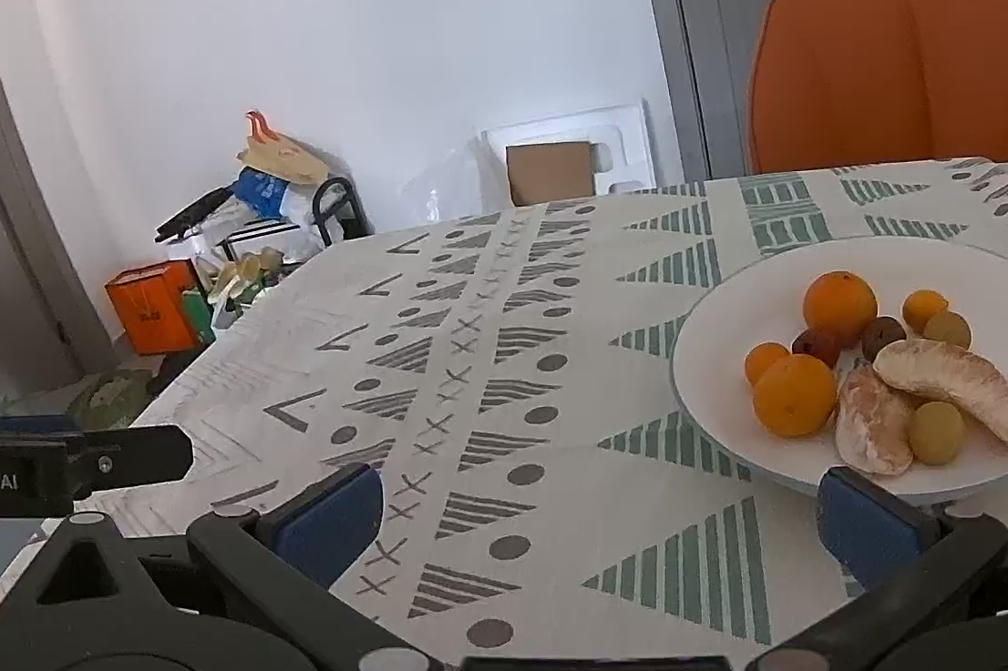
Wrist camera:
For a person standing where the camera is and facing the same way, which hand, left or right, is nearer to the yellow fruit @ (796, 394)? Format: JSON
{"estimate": "right"}
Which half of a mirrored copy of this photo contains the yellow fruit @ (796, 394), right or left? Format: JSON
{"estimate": "left"}
